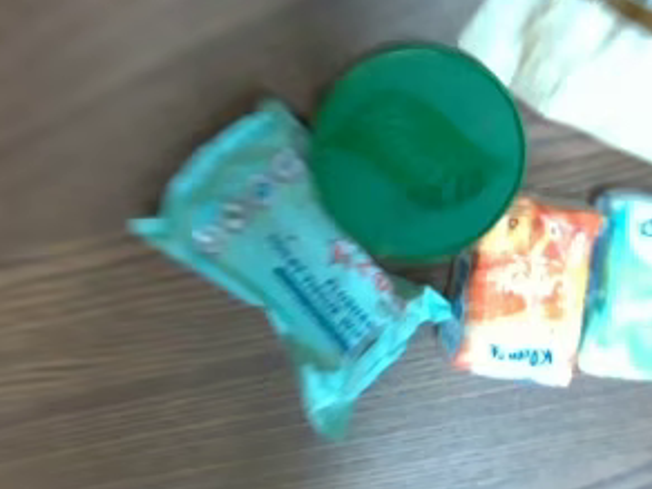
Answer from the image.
check: width of the orange packet at 521,280 < 10 cm? -> yep
From the image, estimate how long the orange packet at 521,280 really is. In cm, please. Answer in a sentence. -> Measured along its longest side, the orange packet at 521,280 is about 7.4 cm.
Teleop here, how wide is the green lid at 416,152 so I can set the jaws in cm? Tell me briefly. -> In reality, the green lid at 416,152 is 6.4 cm wide.
I'd like to know the distance between the orange packet at 521,280 and the green lid at 416,152. In cm, please. Answer in a sentence. -> The distance of the orange packet at 521,280 from the green lid at 416,152 is about 9.4 cm.
